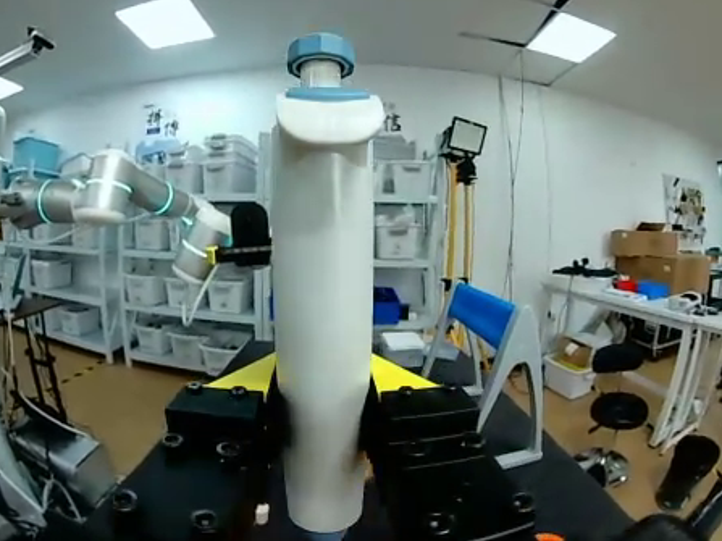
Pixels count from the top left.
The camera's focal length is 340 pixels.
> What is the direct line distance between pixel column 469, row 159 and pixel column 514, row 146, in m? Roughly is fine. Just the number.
0.94
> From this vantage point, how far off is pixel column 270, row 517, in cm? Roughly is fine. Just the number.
35
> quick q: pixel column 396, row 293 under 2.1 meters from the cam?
no
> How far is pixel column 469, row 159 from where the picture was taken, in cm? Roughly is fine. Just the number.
217
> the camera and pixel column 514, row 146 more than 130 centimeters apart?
yes
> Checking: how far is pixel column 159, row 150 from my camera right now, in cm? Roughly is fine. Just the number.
253
